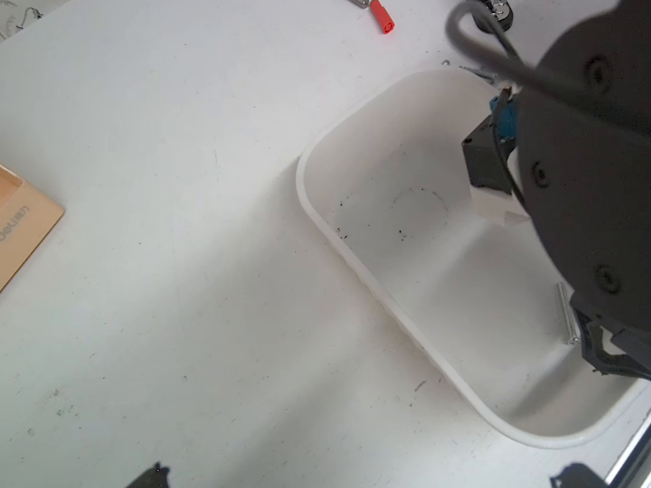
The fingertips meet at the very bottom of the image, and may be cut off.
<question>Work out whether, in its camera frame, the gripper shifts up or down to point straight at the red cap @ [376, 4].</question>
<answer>Up.</answer>
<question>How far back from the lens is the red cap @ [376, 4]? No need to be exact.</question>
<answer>Approx. 42cm.</answer>
